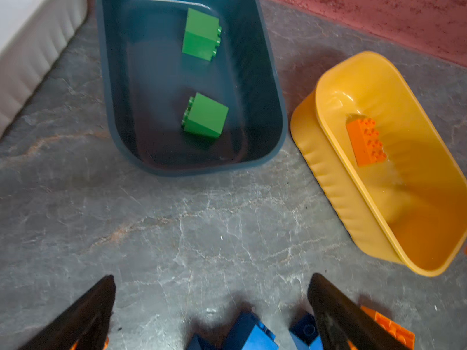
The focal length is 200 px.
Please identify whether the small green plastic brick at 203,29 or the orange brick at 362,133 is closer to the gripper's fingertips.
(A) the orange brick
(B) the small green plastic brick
B
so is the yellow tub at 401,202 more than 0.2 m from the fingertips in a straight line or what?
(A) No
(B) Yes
B
